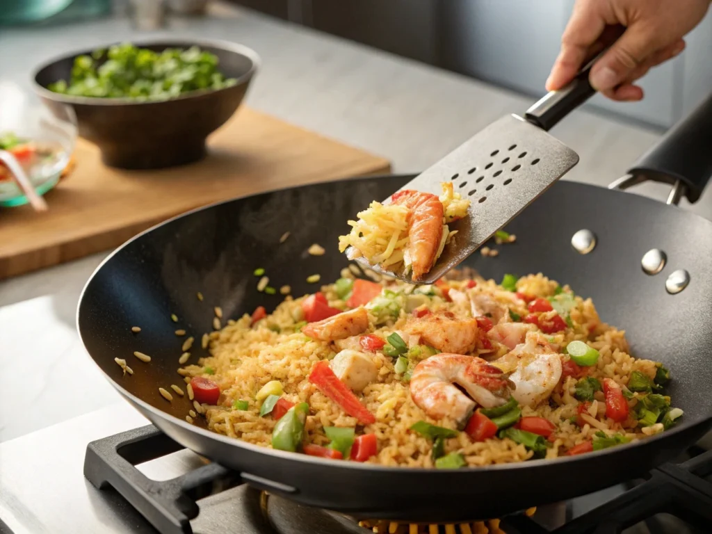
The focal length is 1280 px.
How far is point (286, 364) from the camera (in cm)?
65.8
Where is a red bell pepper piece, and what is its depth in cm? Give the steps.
Location: (338, 392)
Endpoints: (314, 367), (372, 423)
Size in pixels = √((372 - 314)² + (423 - 367)²) = 81 px
Physical size ≈ 3.9 cm
Distance = focal length · physical size / size in pixels = 1280 · 3.9 / 81 = 61.6 cm
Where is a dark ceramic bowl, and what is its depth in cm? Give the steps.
Location: (155, 120)
Endpoints: (53, 110), (243, 96)
Size in pixels = √((243 - 53)² + (110 - 96)²) = 191 px
Physical size ≈ 14.6 cm
Distance = focal length · physical size / size in pixels = 1280 · 14.6 / 191 = 97.8 cm
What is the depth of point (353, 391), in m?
0.631
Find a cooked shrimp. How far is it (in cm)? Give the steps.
Location: (462, 375)
Endpoints: (410, 386), (506, 386)
Size in pixels = 506 - 410 = 96 px
Physical size ≈ 4.5 cm
Distance = focal length · physical size / size in pixels = 1280 · 4.5 / 96 = 60.0 cm
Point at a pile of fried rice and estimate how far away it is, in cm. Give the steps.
Location: (392, 393)
Endpoints: (182, 373), (659, 379)
Size in pixels = √((659 - 182)² + (379 - 373)²) = 477 px
Physical size ≈ 24.4 cm
Distance = focal length · physical size / size in pixels = 1280 · 24.4 / 477 = 65.5 cm
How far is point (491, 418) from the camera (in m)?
0.598
